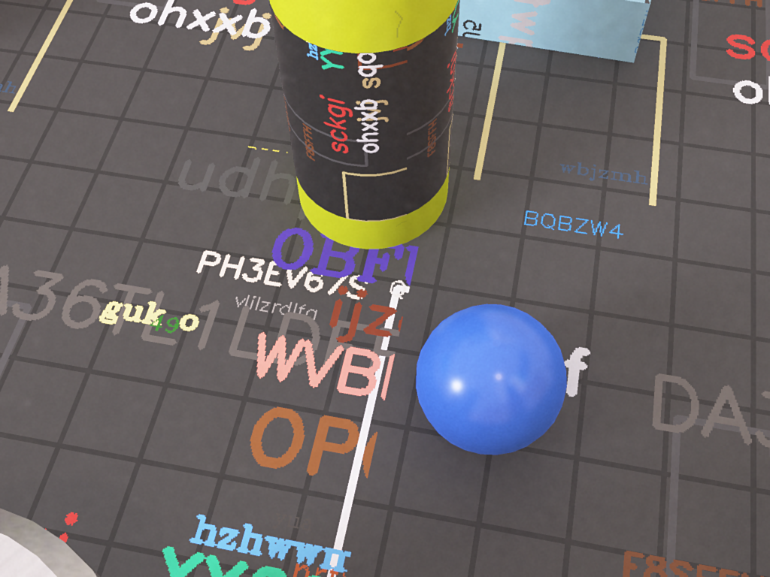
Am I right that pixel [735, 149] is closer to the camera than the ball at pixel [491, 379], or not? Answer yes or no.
no
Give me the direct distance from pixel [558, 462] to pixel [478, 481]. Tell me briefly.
Estimated: 2.3 cm.
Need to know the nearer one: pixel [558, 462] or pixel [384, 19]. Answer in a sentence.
Pixel [384, 19] sits closer.
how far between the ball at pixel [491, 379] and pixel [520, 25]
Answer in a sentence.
That's roughly 15.7 cm.
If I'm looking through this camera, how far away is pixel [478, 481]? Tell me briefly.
Depth: 26.2 cm.
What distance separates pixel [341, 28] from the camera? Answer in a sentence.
Pixel [341, 28] sits about 22.5 cm away.
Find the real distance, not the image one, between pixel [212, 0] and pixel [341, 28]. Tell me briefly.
Just about 15.7 cm.
